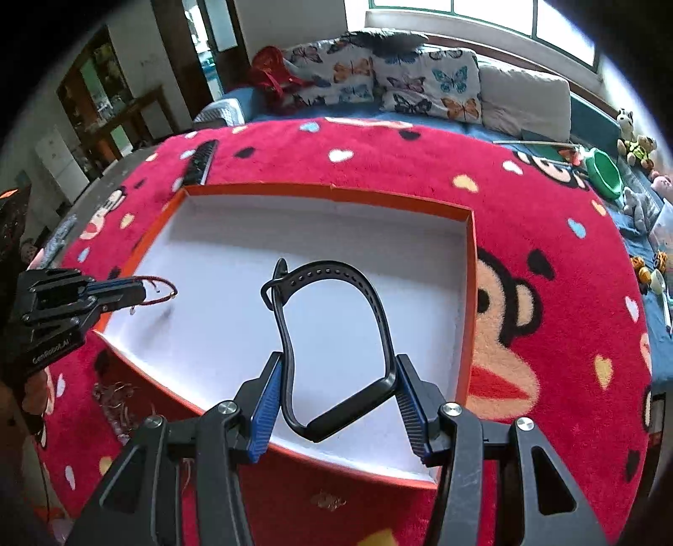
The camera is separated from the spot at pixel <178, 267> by 21.8 centimeters.
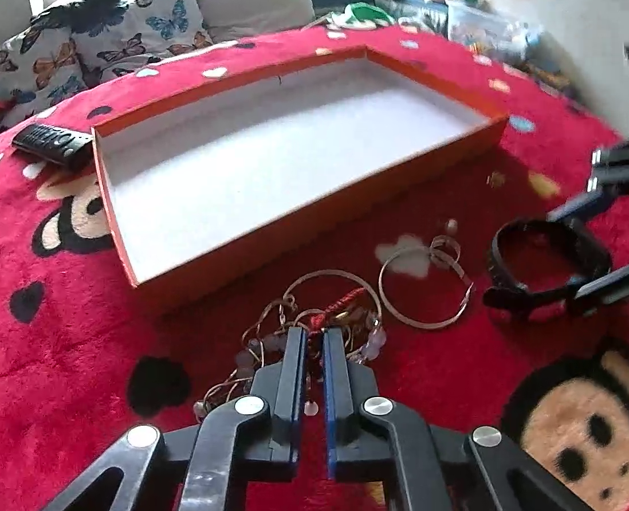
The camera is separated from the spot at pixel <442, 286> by 17.9 centimeters.
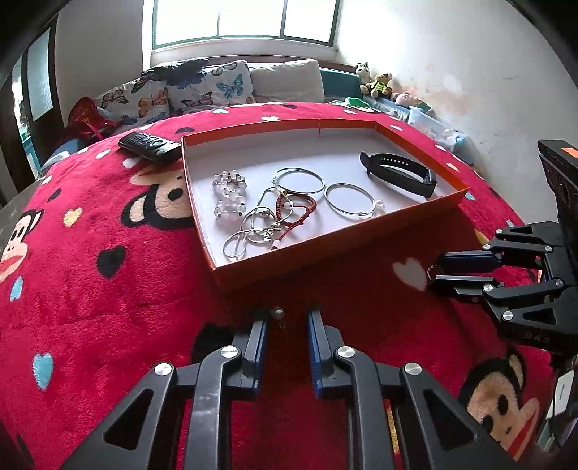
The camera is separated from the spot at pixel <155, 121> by 110.7 centimeters.
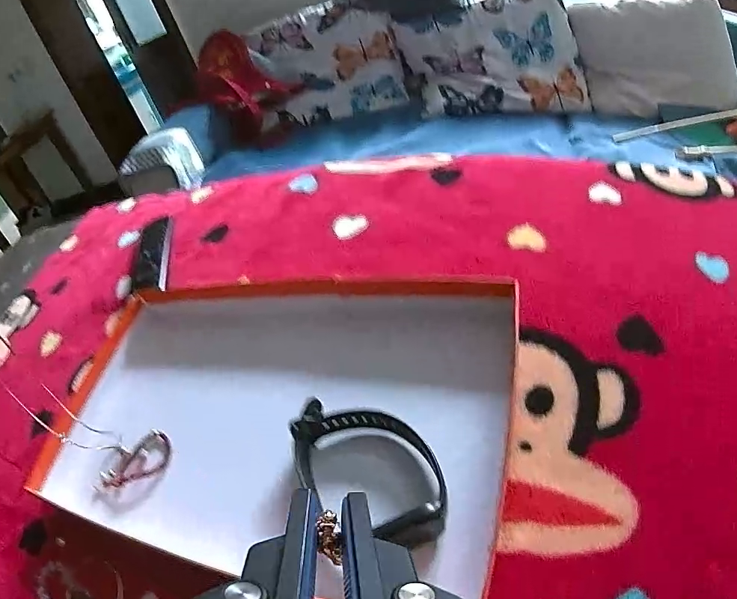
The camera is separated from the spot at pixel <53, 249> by 61.6 centimeters.
